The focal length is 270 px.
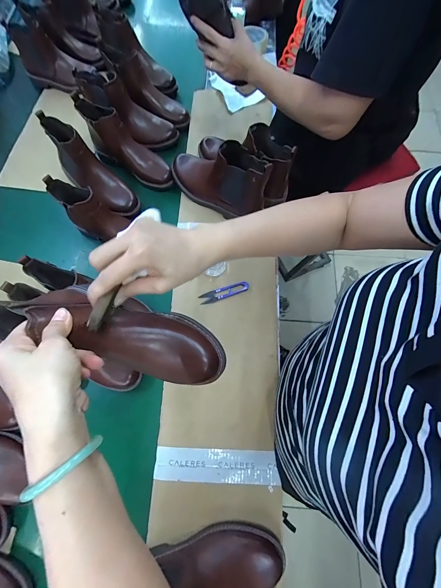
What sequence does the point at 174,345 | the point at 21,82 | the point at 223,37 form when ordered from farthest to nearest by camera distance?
the point at 21,82 → the point at 223,37 → the point at 174,345

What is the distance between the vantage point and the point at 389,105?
59.3 cm

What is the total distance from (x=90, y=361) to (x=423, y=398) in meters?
0.274

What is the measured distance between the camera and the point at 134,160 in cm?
72.5

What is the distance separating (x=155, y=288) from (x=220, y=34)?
1.983ft

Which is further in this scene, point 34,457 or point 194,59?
point 194,59

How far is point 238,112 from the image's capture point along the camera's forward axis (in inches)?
31.75

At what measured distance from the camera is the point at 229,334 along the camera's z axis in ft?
2.066

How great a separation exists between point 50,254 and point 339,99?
757mm

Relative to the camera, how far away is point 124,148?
70.6cm

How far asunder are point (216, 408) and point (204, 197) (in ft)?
1.636

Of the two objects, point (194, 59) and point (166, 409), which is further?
point (194, 59)

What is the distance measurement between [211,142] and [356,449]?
2.481 ft

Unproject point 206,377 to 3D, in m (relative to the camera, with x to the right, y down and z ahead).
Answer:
(-0.018, 0.106, 0.346)

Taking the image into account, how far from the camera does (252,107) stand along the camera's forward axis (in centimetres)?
80.0

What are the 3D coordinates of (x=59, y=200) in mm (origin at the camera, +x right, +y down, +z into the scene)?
(-355, -208, 601)

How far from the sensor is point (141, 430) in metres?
0.638

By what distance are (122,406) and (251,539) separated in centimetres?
36.4

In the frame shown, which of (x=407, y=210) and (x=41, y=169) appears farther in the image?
(x=41, y=169)

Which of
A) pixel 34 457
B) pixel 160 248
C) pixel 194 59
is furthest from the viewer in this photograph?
pixel 194 59

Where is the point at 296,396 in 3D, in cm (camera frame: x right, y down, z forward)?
(10.4, 14.1, 37.2)

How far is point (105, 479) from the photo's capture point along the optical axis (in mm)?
220

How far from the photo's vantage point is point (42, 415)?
0.633 feet
